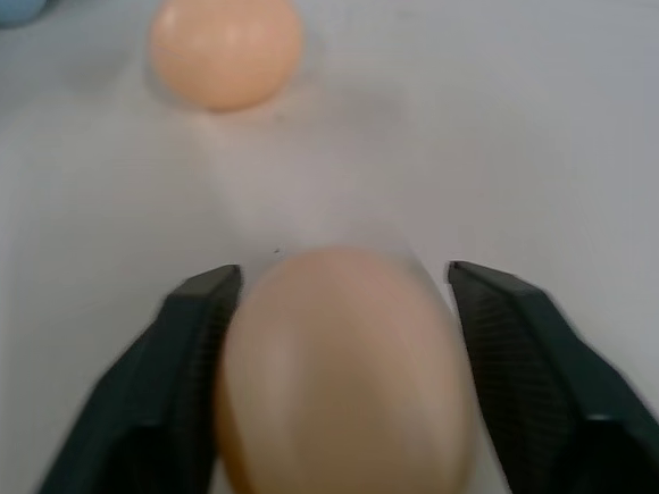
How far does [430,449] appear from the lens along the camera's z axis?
67 mm

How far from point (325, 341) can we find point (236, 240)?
6.8 centimetres

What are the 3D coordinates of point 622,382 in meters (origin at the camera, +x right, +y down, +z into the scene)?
(0.041, 0.019, 0.063)

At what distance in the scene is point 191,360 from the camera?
0.061m

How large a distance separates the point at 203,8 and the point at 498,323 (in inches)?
4.67

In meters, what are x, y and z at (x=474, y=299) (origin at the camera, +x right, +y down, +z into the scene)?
(0.027, 0.010, 0.083)

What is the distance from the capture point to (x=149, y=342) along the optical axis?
6.5 cm

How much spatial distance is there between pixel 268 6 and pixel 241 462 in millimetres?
127

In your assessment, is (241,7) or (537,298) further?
(241,7)

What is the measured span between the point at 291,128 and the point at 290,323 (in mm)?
101

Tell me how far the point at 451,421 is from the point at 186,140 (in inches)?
4.95

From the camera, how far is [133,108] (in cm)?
16.4

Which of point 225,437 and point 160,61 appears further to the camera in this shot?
point 160,61

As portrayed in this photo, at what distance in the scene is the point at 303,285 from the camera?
0.253 ft

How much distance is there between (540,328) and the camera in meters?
0.067

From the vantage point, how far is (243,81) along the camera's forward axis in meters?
0.141

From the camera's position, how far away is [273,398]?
6.7cm

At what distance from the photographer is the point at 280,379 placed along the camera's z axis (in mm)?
68

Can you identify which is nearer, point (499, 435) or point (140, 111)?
point (499, 435)

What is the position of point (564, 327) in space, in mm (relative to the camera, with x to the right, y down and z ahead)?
(35, 12, 68)

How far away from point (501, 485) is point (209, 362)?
55 millimetres
